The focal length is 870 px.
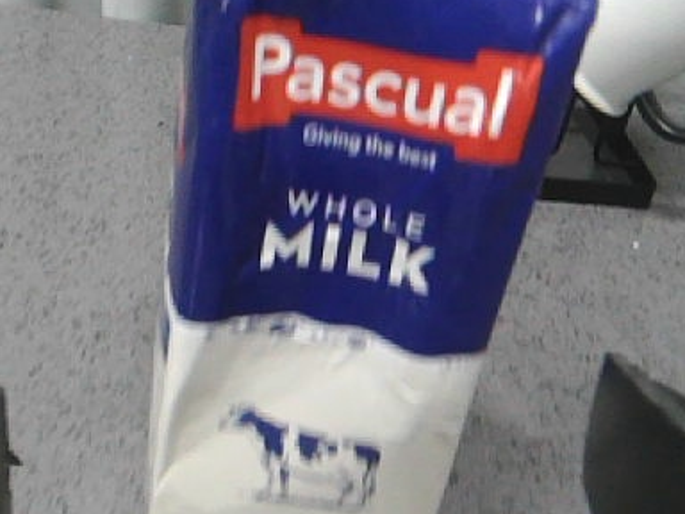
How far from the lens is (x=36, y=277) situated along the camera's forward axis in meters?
0.36

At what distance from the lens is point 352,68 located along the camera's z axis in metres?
0.16

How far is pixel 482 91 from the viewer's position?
156 millimetres

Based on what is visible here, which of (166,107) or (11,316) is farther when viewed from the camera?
(166,107)

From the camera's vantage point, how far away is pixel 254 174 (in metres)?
0.17

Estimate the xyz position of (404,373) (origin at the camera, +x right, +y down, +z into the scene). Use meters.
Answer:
(0.013, 0.025, 0.192)

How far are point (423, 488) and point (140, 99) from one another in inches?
13.38

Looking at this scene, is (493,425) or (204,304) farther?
(493,425)

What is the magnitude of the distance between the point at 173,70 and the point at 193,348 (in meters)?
0.37

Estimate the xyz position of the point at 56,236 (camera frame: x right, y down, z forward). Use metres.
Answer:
(-0.126, -0.009, 0.381)

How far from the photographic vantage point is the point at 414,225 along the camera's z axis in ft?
0.56

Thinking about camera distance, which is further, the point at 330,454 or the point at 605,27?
the point at 605,27

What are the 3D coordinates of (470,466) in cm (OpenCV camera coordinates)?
(4.4, 7.3, 31.0)

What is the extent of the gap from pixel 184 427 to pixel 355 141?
8.2cm

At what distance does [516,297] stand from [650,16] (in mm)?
130

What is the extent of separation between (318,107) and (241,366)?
2.50 inches

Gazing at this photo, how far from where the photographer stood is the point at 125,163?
435 mm

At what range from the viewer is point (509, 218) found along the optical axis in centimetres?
17.1

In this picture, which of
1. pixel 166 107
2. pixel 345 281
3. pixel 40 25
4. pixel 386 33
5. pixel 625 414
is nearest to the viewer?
pixel 625 414

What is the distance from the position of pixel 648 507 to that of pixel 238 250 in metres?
0.10

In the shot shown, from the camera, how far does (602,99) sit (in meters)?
0.41

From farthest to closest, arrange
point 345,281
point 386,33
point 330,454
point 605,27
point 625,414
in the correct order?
point 605,27, point 330,454, point 345,281, point 386,33, point 625,414

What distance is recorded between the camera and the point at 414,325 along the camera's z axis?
185 millimetres
